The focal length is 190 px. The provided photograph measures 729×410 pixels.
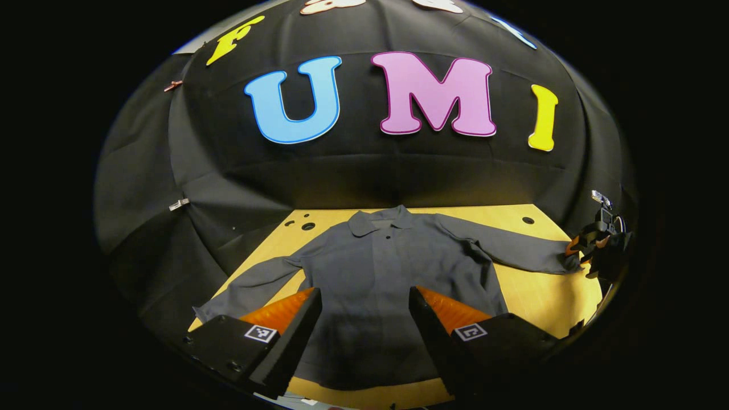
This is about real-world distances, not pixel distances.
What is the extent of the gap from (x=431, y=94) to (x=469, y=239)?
45.6 centimetres

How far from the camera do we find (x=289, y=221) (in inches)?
28.86

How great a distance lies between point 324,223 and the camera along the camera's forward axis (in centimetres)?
68.0

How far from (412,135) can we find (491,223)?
1.308 feet

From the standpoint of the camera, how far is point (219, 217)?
25.58 inches

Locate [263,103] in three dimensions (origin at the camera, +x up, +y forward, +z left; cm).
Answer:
(39.1, 43.5, 32.8)

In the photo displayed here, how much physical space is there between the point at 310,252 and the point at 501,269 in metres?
0.522

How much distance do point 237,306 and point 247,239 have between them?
53.3 centimetres

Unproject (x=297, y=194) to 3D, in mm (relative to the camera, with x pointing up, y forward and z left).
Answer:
(67, 699, 268)

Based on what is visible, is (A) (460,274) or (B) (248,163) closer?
(A) (460,274)

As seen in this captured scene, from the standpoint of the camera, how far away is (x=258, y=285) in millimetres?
383

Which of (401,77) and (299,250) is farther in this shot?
(299,250)

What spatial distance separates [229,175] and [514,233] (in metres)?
1.098

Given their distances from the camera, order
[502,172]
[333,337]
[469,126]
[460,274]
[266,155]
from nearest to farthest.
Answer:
[333,337]
[460,274]
[469,126]
[502,172]
[266,155]

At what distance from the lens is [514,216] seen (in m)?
0.479

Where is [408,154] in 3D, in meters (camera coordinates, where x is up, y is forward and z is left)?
(0.188, 0.514, -0.132)

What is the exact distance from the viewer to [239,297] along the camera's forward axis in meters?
0.329

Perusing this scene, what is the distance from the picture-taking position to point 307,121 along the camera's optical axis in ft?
1.540

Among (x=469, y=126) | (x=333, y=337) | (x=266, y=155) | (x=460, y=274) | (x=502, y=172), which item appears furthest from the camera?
(x=266, y=155)

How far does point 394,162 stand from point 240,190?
26.53 inches

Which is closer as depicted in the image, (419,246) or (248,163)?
(419,246)

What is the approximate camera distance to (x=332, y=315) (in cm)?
30.0

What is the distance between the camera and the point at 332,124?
474 mm
